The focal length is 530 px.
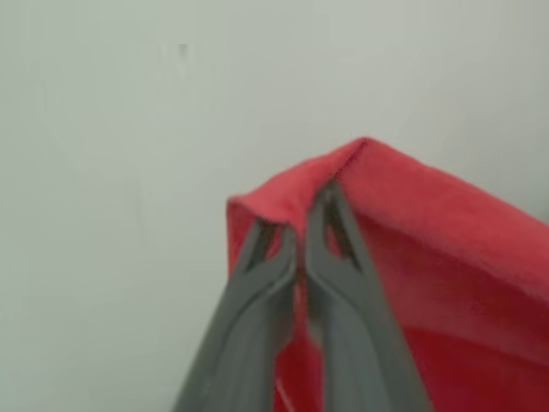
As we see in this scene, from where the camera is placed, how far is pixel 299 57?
1.424 ft

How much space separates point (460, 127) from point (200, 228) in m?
0.277

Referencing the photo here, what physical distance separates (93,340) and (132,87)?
213 millimetres

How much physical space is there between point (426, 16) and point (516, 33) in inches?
4.46

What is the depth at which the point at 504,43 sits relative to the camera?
1.660 ft

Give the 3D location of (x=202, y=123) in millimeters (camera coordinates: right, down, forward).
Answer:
(-59, -67, 424)

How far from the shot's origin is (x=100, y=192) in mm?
414

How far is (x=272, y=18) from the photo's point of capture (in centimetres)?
41.6

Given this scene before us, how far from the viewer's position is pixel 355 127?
0.477 metres

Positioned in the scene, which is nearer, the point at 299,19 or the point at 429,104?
the point at 299,19

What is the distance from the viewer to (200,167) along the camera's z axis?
1.431ft

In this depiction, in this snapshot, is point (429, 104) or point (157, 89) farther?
point (429, 104)

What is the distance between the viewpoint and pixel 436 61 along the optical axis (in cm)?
48.4

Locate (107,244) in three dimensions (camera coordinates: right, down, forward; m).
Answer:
(-0.134, 0.030, 0.431)

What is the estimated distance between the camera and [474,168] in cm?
54.4

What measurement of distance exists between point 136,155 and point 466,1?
336 millimetres

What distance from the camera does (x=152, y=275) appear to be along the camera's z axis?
45.3 cm

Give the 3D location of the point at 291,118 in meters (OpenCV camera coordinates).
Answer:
(0.014, -0.076, 0.451)

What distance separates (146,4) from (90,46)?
0.051 m

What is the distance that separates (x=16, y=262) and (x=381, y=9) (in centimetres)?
36.5
